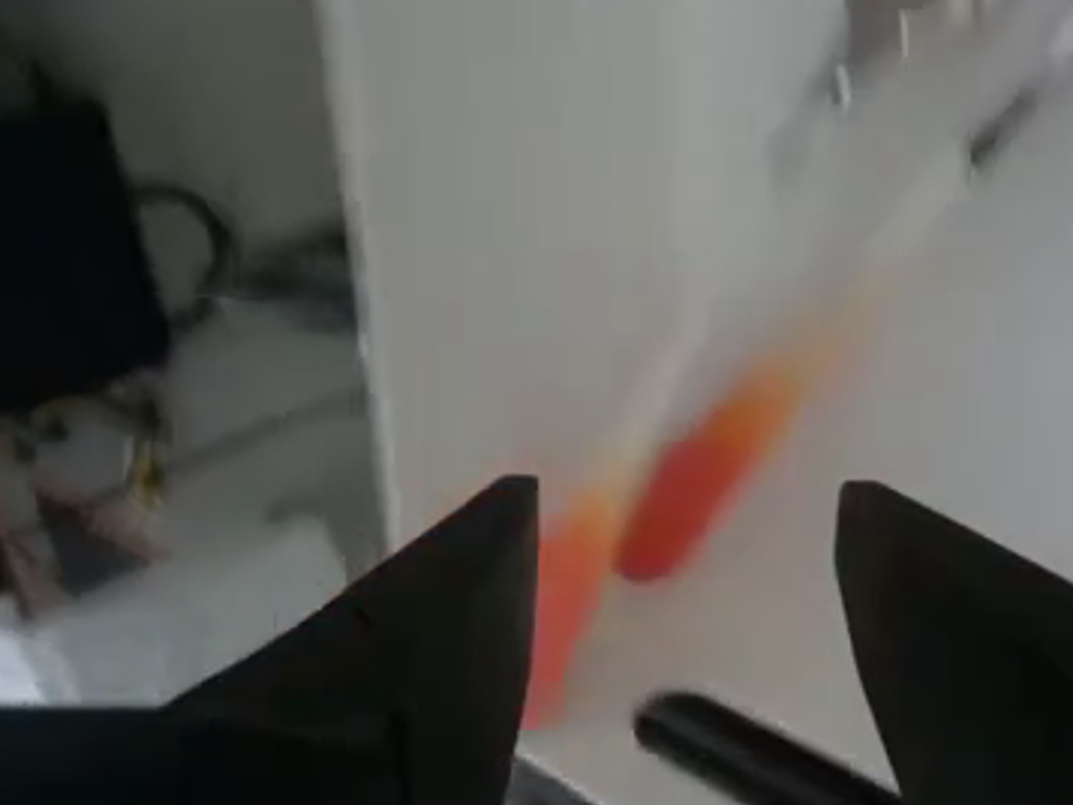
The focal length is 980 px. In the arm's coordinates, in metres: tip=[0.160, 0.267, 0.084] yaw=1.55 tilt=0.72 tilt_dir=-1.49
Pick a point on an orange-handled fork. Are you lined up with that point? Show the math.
Orange-handled fork: pixel (686, 485)
Spot straight below the gripper: (1014, 313)
Offset right in the image ~ -0.049 m
Offset up in the image ~ -0.040 m
Image right, in the arm's axes = (cos(yaw), sin(yaw)) = (cos(1.55), sin(1.55)) = (0.021, 1.000)
Image up, in the arm's axes = (-sin(yaw), cos(yaw)) = (-1.000, 0.021)
Move = offset right * image right + offset up * image up = -0.049 * (0.021, 1.000) + (-0.040) * (-1.000, 0.021) = (0.039, -0.050) m
Goal = tip + move = (0.160, 0.267) + (0.039, -0.050) = (0.199, 0.217) m
Distance to move = sqrt(0.039**2 + (-0.050)**2) = 0.063 m
Lined up (within 0.02 m)? 0.063 >= 0.02, so no
